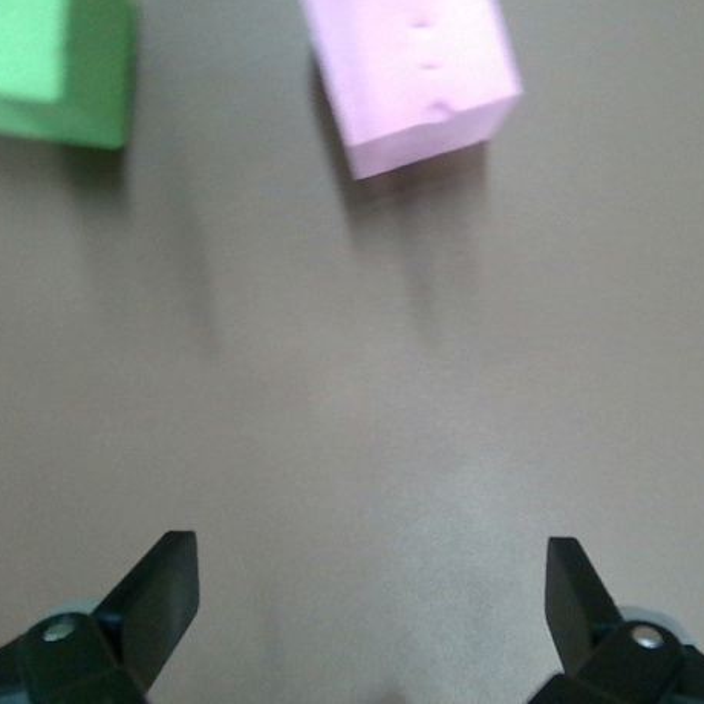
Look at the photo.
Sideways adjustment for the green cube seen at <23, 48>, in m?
0.112 m to the left

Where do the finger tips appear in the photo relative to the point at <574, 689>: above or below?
above

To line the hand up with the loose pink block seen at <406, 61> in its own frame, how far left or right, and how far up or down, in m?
0.009 m to the right / 0.152 m up

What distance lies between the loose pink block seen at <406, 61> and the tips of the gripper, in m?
0.159 m

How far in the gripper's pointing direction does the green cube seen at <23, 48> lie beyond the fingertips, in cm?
3.4 cm

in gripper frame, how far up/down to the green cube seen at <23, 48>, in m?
0.153 m up

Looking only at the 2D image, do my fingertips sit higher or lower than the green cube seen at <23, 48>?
lower

